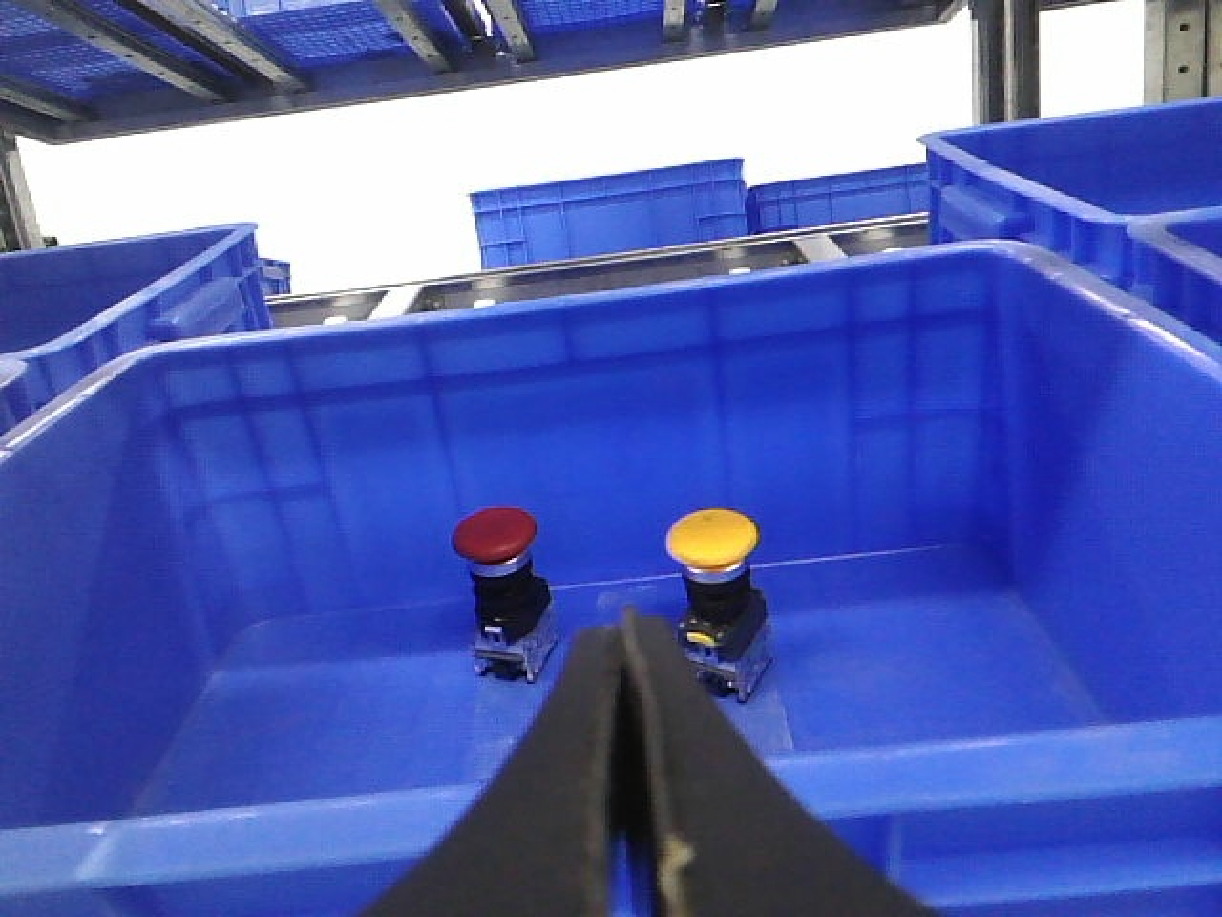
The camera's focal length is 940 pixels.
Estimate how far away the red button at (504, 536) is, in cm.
43.6
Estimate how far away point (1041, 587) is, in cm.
42.9
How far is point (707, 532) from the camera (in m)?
0.402
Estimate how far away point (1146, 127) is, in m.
0.738
